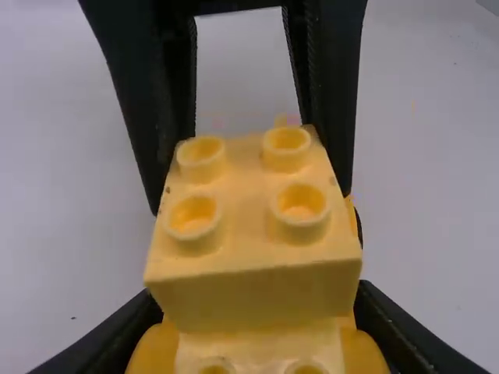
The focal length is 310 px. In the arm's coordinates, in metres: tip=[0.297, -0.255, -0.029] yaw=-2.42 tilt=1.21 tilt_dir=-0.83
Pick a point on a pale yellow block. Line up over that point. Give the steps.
Pale yellow block: pixel (291, 350)
Spot straight below the gripper: (257, 300)
Gap right in the image: about 0.008 m
Gap up in the image: about -0.021 m
Image right, in the arm's axes = (cos(yaw), sin(yaw)) = (cos(-2.42), sin(-2.42)) = (-0.751, -0.661)
Image up, in the arm's axes = (-sin(yaw), cos(yaw)) = (0.661, -0.751)
Move = gap right * image right + gap up * image up = 0.008 * (-0.751, -0.661) + (-0.021) * (0.661, -0.751) = (-0.020, 0.010) m
Target = tip + move = (0.297, -0.255) + (-0.020, 0.010) = (0.277, -0.245) m
Distance to move = sqrt((-0.020)^2 + 0.010^2) = 0.022 m
Lined up to begin with (within 0.02 m)? 0.022 >= 0.02, so no
